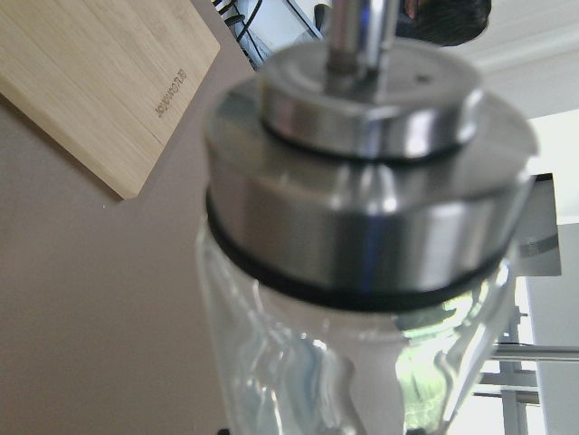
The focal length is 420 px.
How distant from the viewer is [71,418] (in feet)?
1.028

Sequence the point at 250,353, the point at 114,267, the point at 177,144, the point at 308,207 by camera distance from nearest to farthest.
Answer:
the point at 250,353, the point at 308,207, the point at 114,267, the point at 177,144

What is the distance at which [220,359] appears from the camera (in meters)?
0.333

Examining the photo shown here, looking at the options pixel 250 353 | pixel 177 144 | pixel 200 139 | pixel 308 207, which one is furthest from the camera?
pixel 200 139

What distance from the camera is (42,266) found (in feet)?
1.018

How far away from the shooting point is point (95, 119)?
346 mm

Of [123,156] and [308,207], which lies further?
[123,156]

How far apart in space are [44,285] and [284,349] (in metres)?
0.184

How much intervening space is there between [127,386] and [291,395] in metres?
0.167

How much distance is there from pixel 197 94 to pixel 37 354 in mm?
311

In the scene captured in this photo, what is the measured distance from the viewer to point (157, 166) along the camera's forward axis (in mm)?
418

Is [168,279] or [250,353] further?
[168,279]

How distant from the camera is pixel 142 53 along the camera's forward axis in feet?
1.306

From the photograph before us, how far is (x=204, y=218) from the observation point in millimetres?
465

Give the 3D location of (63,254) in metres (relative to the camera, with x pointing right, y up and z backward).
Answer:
(-0.176, -0.030, -0.325)

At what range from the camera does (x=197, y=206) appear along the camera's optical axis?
0.459 m

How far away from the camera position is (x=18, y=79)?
0.297 metres

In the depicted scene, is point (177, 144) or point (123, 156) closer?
point (123, 156)

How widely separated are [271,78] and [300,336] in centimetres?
25.1

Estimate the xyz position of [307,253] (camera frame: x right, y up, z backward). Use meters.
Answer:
(0.013, -0.030, -0.333)

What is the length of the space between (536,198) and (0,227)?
756mm

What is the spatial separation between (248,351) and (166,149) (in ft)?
0.757

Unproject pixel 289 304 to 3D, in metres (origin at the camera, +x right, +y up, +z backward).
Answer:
(-0.001, -0.065, -0.311)
